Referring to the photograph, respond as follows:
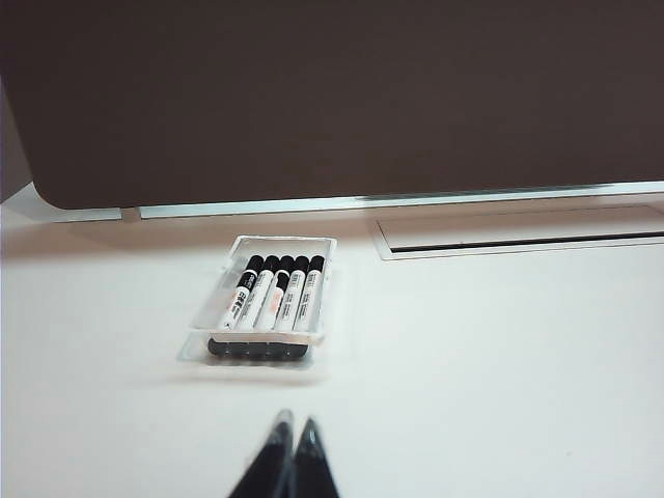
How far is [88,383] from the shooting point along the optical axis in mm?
341

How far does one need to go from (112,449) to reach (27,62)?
426 mm

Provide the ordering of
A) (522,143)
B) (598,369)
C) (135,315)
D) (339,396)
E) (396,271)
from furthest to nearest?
(522,143) → (396,271) → (135,315) → (598,369) → (339,396)

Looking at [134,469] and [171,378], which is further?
[171,378]

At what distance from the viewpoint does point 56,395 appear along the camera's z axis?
330mm

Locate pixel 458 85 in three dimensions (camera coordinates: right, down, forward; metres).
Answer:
(0.139, -0.196, 0.563)

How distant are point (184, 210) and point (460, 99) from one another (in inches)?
14.85

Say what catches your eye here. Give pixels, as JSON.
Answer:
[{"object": "shallow clear plastic packaging box", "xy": [231, 272]}]

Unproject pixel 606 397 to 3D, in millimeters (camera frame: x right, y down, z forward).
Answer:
(182, 101, 325)

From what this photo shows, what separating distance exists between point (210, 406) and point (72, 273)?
26.6 centimetres

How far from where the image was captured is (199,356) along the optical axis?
367 mm

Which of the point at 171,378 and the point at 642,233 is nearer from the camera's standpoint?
the point at 171,378

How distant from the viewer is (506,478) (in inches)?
10.58

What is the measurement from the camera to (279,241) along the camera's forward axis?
49.2 centimetres

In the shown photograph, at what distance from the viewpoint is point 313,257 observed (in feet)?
1.560

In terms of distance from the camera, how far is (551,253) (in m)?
0.521

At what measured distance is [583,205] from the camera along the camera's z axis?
25.50 inches

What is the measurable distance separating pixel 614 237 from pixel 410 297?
0.943 feet
